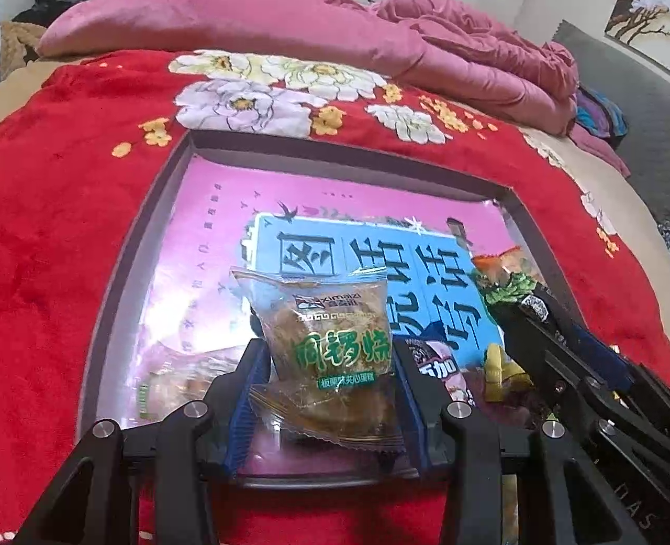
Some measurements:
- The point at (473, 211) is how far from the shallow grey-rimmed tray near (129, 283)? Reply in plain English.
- A straight line from the shallow grey-rimmed tray near (129, 283) to the point at (473, 211) would be 0.280 metres long.
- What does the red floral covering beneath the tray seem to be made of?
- Soft, plush fabric
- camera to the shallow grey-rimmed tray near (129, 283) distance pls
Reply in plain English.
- The camera is separated from the shallow grey-rimmed tray near (129, 283) by 0.142 metres.
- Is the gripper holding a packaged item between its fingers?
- Yes, it is holding a wrapped snack between its fingers.
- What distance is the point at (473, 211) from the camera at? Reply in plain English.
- The point at (473, 211) has a depth from the camera of 0.280 metres.
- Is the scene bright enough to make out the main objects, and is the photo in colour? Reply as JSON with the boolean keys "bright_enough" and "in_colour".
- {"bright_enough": true, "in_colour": true}
